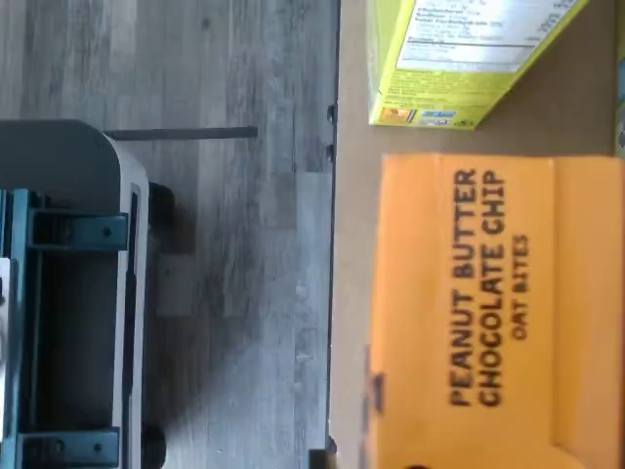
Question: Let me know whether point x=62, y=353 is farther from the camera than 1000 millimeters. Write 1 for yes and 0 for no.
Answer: 0

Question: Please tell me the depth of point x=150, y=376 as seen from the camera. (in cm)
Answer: about 98.7 centimeters

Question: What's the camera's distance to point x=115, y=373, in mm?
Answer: about 669 millimeters

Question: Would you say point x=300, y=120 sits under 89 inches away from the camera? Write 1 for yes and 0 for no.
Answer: 1

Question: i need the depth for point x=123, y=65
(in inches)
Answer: about 41.2 inches

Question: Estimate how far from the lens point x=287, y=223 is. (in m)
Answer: about 0.997 meters

